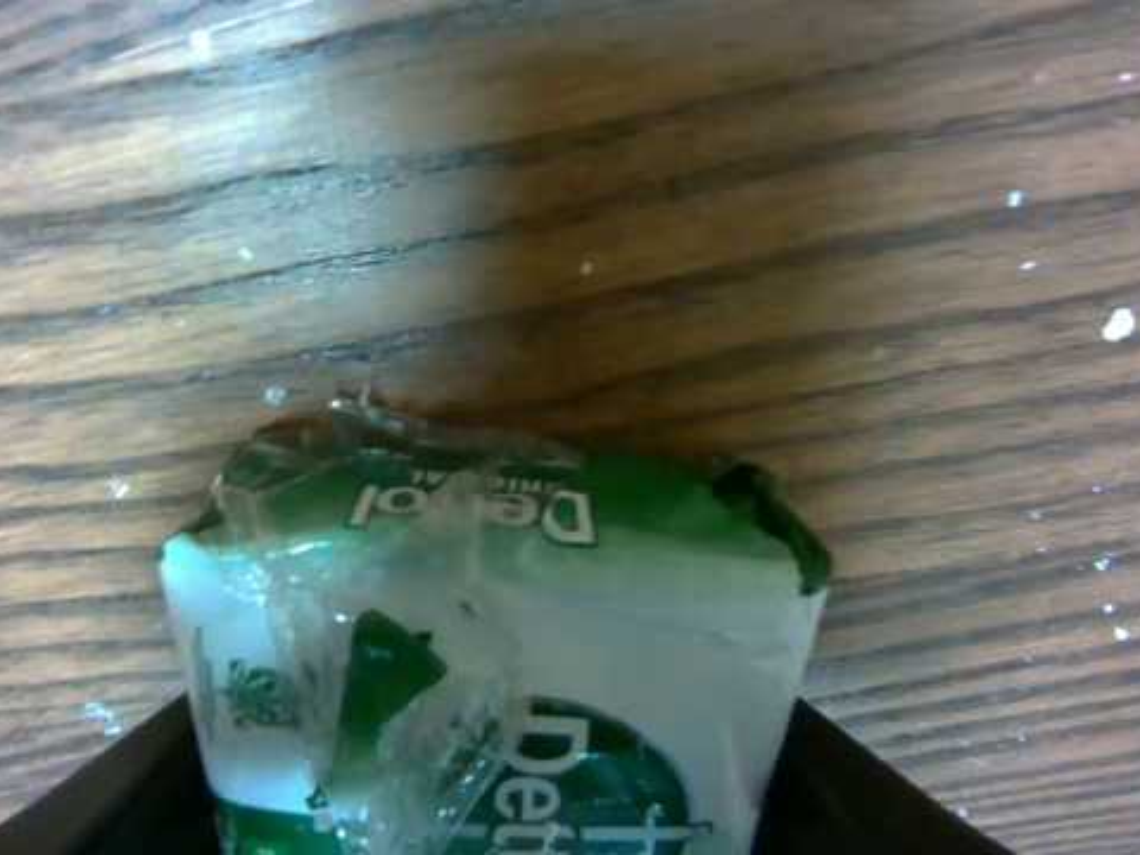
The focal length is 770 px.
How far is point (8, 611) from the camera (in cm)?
9.4
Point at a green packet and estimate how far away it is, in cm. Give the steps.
Pixel: (497, 616)
Edge pixels: (174, 628), (815, 628)
Size in pixels = 815 - 174 = 641 px
True size ~ 5.4 cm
Distance = focal length * true size / size in pixels = 770 * 5.4 / 641 = 6.5 cm
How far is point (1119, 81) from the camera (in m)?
0.067
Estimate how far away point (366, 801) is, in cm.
6.6
